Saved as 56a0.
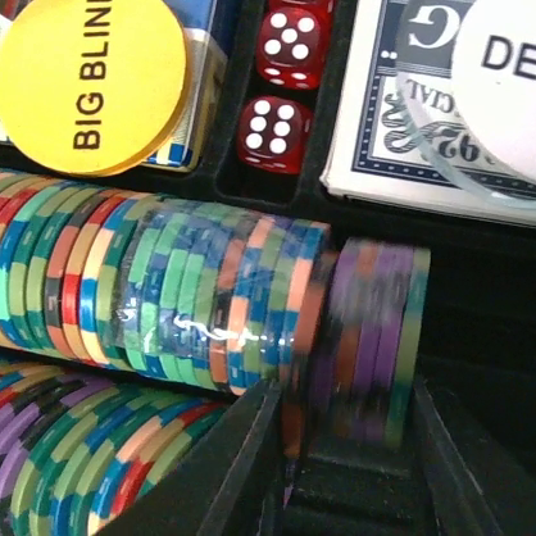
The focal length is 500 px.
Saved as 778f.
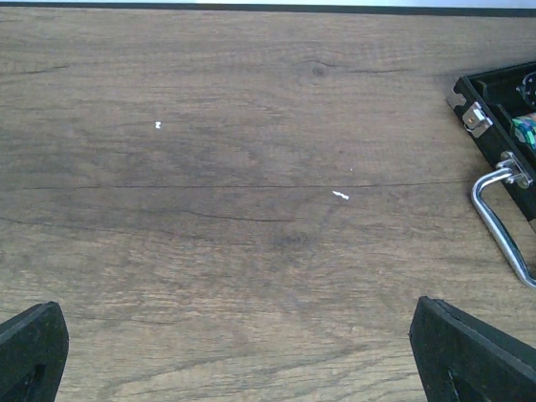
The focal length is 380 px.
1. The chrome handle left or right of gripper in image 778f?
Right
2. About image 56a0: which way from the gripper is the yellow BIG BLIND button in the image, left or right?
Left
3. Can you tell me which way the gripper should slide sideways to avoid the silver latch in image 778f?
Left
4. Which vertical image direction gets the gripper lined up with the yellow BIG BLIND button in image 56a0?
Up
